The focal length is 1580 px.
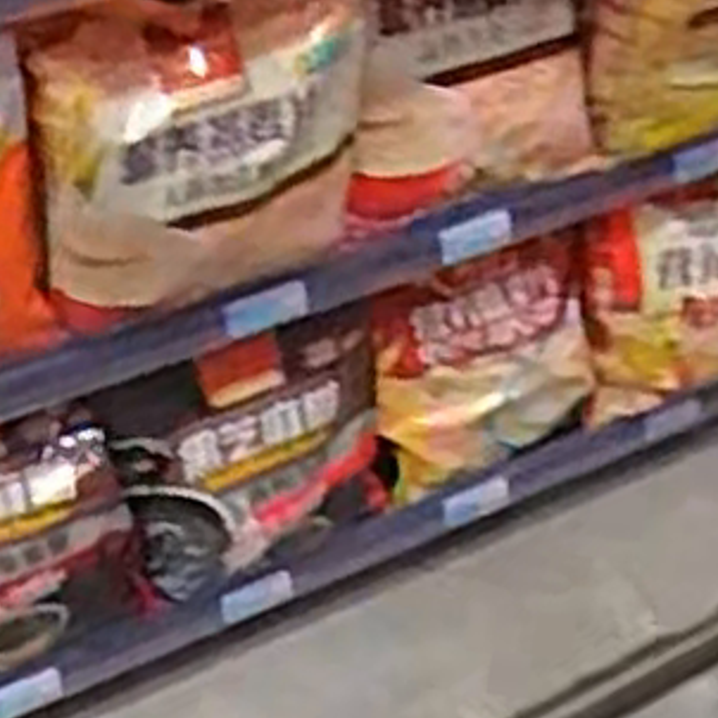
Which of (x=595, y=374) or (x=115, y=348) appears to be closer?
(x=115, y=348)

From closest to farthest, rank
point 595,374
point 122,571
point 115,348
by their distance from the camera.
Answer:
point 115,348
point 122,571
point 595,374

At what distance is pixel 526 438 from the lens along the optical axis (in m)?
1.811

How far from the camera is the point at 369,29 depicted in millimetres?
1397

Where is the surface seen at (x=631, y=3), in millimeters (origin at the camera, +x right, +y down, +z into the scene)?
(259, -339, 1502)

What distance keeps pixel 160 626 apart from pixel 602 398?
56.8cm

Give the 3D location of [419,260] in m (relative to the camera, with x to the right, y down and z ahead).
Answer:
(0.062, -0.101, 1.616)

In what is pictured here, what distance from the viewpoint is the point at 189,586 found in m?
1.667

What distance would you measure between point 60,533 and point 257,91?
0.473 metres

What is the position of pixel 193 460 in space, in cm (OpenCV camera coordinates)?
(-16.4, 10.0, 156.7)

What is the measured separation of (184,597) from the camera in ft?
5.490

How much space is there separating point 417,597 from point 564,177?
522 millimetres

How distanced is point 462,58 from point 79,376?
48.5 centimetres

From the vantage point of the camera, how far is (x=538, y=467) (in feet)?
6.026

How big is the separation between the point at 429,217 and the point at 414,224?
0.62 inches

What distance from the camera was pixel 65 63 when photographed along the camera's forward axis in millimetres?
1248

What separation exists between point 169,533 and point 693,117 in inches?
26.77

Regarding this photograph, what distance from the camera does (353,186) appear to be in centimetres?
149.5

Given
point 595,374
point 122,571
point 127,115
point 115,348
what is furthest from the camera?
point 595,374

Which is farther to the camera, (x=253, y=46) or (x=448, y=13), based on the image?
(x=448, y=13)

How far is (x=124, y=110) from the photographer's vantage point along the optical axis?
129.4cm

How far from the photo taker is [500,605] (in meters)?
1.843

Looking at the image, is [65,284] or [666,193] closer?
[65,284]
